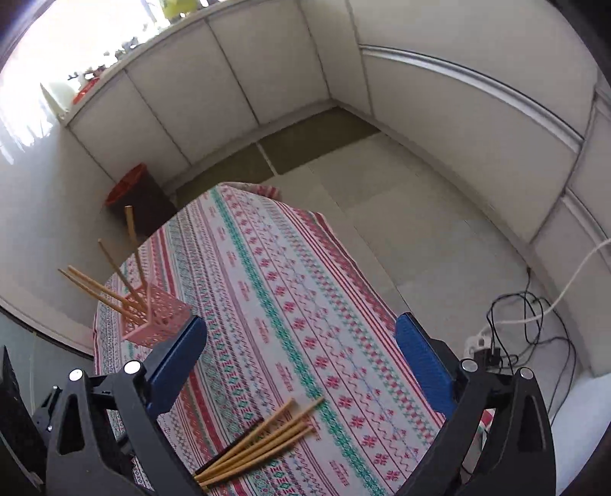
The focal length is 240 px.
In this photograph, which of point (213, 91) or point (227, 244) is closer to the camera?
point (227, 244)

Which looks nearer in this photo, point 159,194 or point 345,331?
point 345,331

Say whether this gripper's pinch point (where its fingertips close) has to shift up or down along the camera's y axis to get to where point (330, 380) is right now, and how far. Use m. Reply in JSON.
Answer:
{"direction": "down", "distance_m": 0.111}

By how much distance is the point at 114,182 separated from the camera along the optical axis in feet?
2.929

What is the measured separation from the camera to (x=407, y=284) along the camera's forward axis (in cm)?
52.6

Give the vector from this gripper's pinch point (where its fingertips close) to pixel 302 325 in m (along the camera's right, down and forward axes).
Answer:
(0.000, 0.056, 0.158)

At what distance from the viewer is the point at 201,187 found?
104.4cm

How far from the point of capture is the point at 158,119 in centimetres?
79.6

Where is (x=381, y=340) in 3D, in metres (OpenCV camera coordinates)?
(0.092, 0.102, 0.246)

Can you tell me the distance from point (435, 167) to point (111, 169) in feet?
4.660

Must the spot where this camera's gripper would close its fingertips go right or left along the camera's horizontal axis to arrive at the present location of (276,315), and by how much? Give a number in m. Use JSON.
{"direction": "left", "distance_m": 0.035}

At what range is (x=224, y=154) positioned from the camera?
1096mm

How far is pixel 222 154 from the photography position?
1.088 meters

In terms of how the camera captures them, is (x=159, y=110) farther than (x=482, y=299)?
Yes

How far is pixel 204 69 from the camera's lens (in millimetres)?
715

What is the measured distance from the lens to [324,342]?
0.268 meters

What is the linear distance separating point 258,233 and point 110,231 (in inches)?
33.44

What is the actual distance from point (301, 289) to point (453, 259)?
439mm

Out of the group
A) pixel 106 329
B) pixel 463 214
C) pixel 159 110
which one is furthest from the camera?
pixel 159 110

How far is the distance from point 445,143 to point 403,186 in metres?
0.210

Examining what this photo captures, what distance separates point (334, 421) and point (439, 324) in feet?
1.198

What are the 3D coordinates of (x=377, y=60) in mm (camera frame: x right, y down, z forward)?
(240, -610, 533)

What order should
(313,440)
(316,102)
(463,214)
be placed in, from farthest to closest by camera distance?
(316,102) → (463,214) → (313,440)

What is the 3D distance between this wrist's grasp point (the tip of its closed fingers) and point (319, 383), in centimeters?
16.3

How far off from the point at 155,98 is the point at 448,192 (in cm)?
120.7

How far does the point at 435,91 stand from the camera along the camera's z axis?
0.420 meters

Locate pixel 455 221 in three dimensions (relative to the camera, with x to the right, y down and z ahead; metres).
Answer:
(0.439, -0.087, 0.567)
